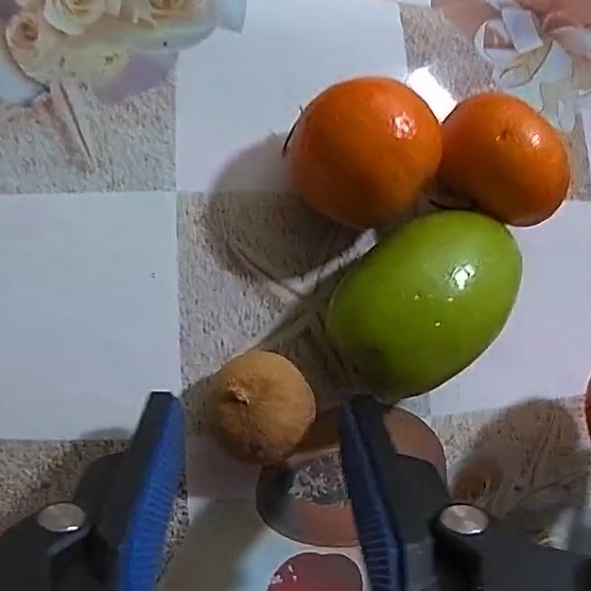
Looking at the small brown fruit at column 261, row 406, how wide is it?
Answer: 24 mm
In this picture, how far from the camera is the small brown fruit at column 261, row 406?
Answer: 121 mm
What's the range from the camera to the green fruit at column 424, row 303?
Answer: 119 mm
